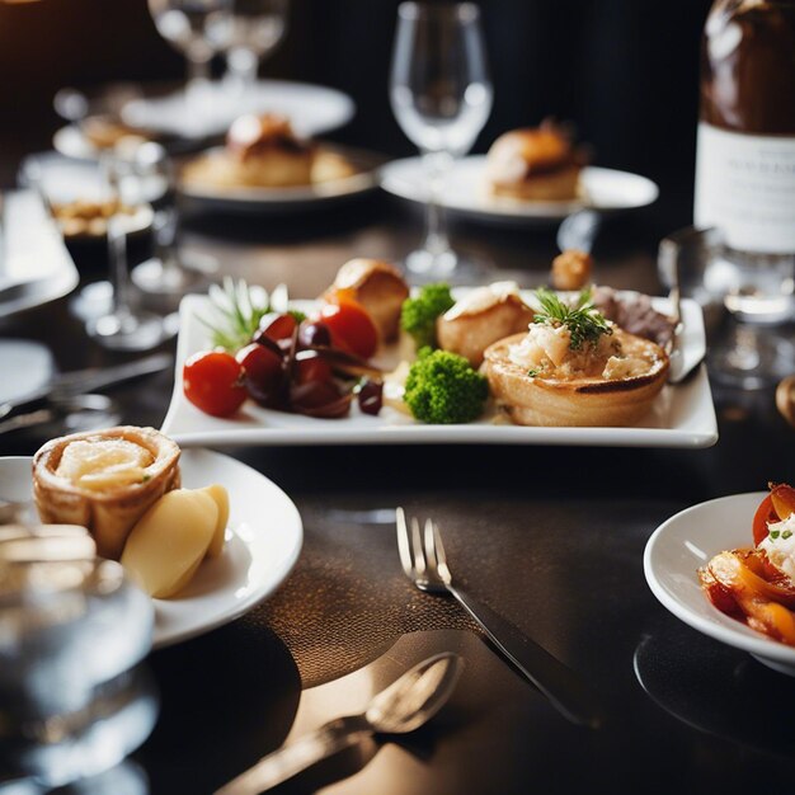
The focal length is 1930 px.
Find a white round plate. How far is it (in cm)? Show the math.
Position in the image: (516, 211)
Edges: (381, 186), (655, 198)
Span in pixels = √((655 − 381)² + (198 − 186)²) = 274 px
Physical span ≈ 22.3 cm
Distance from the camera = focal length × physical span / span in pixels = 1930 × 22.3 / 274 = 157.1 cm
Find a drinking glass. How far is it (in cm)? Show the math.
Position in the image: (122, 300)
Edges: (120, 147), (127, 348)
Span in pixels = √((127 − 120)² + (348 − 147)²) = 201 px
Physical span ≈ 13.4 cm
Distance from the camera = focal length × physical span / span in pixels = 1930 × 13.4 / 201 = 128.7 cm
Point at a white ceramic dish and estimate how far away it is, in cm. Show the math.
Position in the image: (395, 426)
Edges: (170, 407), (711, 414)
Span in pixels = √((711 − 170)² + (414 − 407)²) = 541 px
Physical span ≈ 29.1 cm
Distance from the camera = focal length × physical span / span in pixels = 1930 × 29.1 / 541 = 103.8 cm
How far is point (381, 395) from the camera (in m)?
1.068
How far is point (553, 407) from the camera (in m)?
1.026
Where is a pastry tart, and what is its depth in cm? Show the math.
Position in the image: (579, 389)
Edges: (490, 389), (664, 381)
Span in pixels = √((664 − 490)² + (389 − 381)²) = 174 px
Physical span ≈ 9.3 cm
Distance from the camera = focal length × physical span / span in pixels = 1930 × 9.3 / 174 = 103.2 cm
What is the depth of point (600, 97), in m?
2.085
